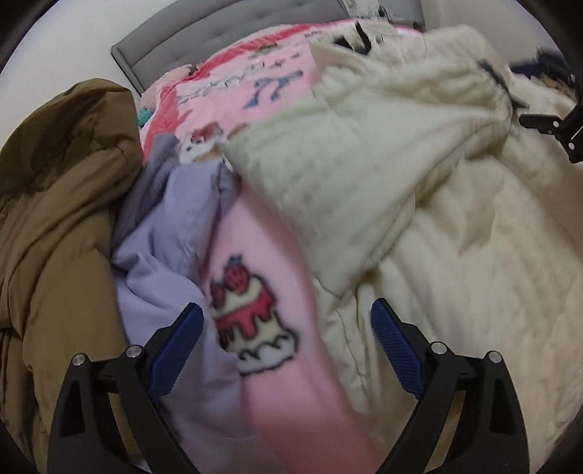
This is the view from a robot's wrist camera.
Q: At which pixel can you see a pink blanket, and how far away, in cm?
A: (277, 262), 19.9 centimetres
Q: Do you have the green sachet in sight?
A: no
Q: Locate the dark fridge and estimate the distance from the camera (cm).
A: dark fridge not visible
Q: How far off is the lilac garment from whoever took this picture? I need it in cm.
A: approx. 19.7 centimetres
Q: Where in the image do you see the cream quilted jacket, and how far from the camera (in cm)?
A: (456, 255), 11.5 centimetres
